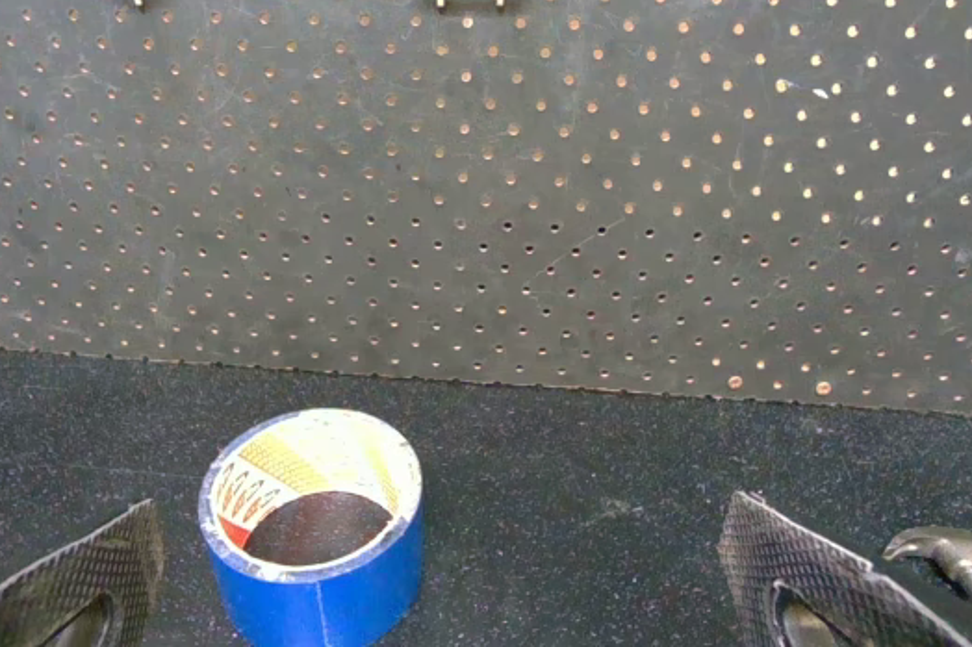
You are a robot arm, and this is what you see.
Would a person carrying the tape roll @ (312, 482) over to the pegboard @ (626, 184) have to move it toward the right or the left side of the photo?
right
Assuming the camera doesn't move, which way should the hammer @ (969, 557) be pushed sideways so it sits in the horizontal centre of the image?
left
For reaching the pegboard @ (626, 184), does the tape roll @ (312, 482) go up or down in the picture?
up
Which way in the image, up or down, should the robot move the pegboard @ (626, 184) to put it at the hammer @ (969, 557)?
down
